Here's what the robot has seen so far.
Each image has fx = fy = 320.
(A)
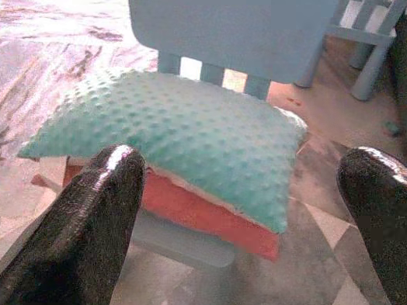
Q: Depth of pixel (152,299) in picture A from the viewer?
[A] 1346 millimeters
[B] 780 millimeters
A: [B] 780 millimeters
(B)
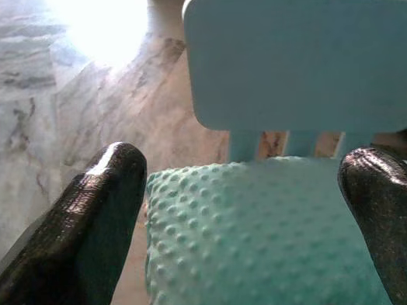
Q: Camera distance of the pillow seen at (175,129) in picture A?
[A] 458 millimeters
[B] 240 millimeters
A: [A] 458 millimeters
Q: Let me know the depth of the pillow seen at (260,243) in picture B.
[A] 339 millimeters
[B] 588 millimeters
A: [A] 339 millimeters
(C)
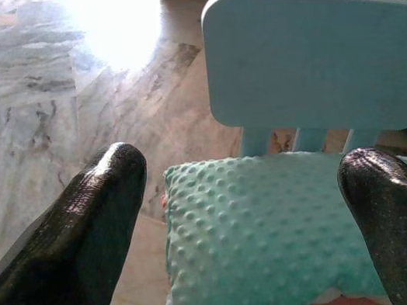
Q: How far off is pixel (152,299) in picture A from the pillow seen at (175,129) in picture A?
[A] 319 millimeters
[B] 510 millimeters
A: [B] 510 millimeters
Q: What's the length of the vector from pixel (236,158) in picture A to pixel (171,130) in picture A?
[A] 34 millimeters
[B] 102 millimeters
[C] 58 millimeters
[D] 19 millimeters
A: [B] 102 millimeters
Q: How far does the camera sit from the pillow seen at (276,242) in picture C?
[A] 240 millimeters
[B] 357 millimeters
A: [B] 357 millimeters
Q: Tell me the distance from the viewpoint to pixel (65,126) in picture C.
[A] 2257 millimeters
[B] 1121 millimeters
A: [B] 1121 millimeters
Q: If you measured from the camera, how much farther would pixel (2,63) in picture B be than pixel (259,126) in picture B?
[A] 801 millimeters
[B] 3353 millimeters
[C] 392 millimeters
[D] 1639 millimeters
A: [A] 801 millimeters
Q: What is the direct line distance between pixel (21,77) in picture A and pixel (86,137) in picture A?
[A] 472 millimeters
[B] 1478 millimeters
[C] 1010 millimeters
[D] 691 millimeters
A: [C] 1010 millimeters
